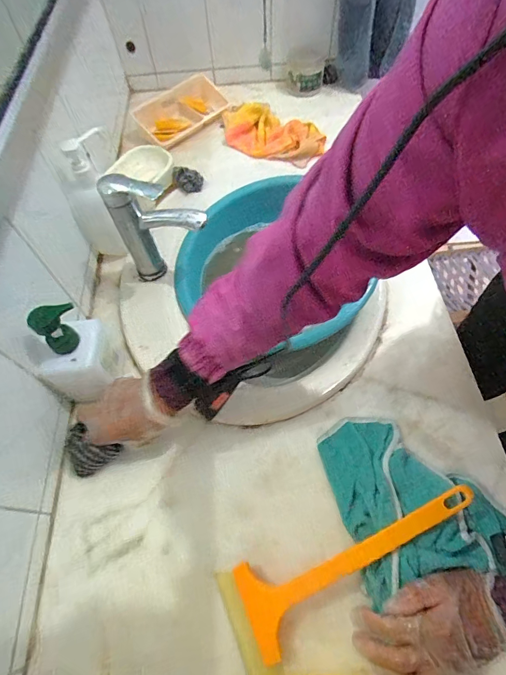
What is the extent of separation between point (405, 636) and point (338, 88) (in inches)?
42.26

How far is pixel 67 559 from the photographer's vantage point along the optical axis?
459 millimetres

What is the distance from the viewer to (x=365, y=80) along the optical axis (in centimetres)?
90.1

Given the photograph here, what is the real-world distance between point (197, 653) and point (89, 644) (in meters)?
0.123

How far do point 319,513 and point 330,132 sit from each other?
77.6 centimetres

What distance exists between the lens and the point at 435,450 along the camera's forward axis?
507 millimetres

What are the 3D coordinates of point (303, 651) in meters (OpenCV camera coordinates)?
(0.054, 0.335, 0.401)

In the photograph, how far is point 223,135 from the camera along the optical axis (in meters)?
0.875

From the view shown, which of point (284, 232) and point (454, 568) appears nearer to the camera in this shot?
point (284, 232)

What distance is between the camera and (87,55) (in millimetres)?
835

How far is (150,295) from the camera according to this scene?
2.106 ft

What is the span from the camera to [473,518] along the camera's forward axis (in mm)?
436

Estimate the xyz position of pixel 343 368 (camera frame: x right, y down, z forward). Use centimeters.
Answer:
(13.7, 4.7, 56.2)

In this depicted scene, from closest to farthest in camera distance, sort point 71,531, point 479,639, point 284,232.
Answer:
point 284,232
point 479,639
point 71,531

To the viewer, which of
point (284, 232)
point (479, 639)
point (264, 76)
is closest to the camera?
point (284, 232)

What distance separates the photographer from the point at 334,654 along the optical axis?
1.308 feet

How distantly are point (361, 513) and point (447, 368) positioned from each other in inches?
10.15

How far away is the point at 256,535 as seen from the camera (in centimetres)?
46.3

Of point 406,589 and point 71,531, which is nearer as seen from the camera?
point 406,589

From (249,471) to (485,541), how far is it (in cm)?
28.1

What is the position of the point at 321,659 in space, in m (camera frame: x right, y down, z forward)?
(0.073, 0.339, 0.396)

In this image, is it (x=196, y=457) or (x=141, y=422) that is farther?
(x=196, y=457)

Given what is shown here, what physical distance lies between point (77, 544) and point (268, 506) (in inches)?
9.56
